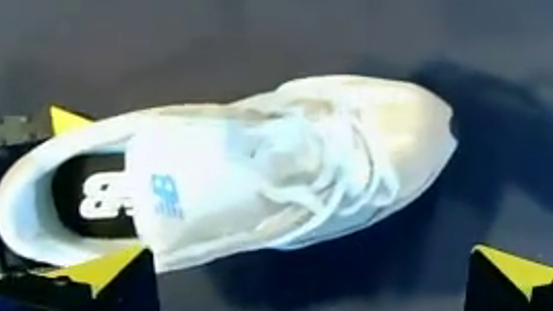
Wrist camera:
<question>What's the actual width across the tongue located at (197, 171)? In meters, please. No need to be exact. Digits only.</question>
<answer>0.09</answer>
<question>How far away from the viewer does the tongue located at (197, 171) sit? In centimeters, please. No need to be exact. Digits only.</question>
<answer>20</answer>
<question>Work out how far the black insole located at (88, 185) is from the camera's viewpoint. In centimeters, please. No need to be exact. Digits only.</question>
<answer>25</answer>
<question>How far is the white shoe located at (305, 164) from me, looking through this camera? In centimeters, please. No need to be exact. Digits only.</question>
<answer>22</answer>
